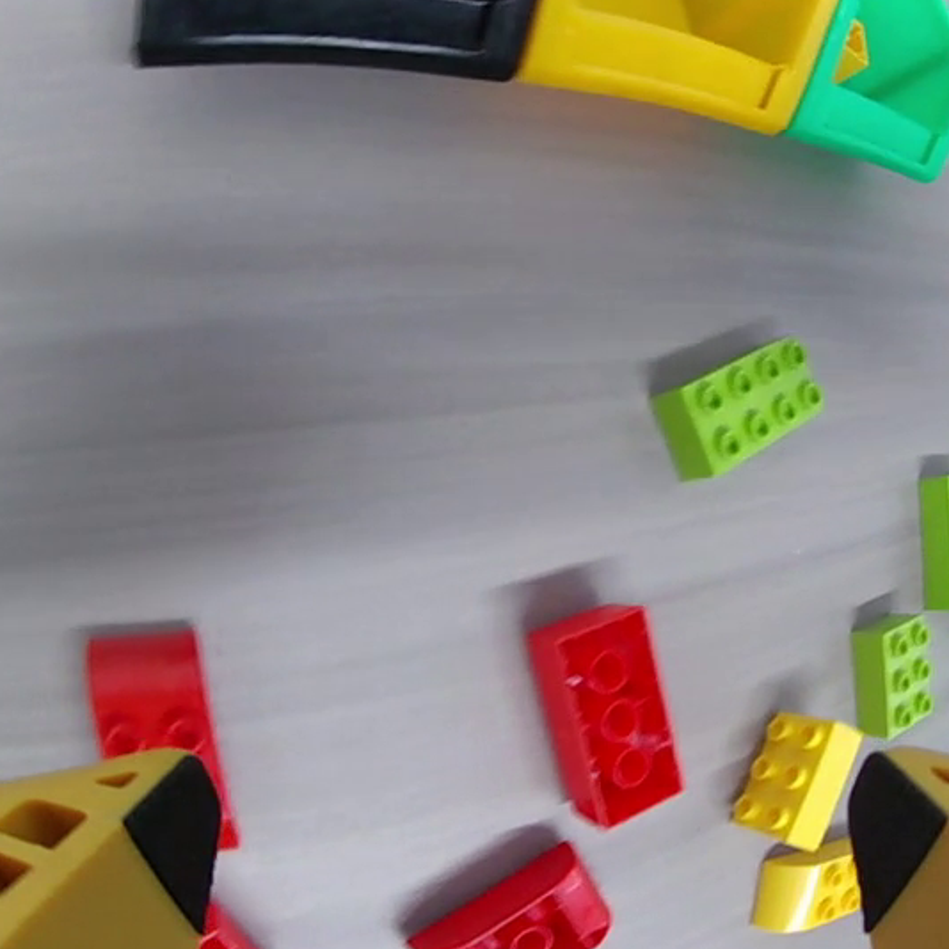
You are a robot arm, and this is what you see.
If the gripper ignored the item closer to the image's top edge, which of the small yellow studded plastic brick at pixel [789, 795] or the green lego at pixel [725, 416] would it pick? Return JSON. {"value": "the small yellow studded plastic brick"}
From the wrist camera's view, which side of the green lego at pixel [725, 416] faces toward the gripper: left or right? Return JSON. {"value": "left"}
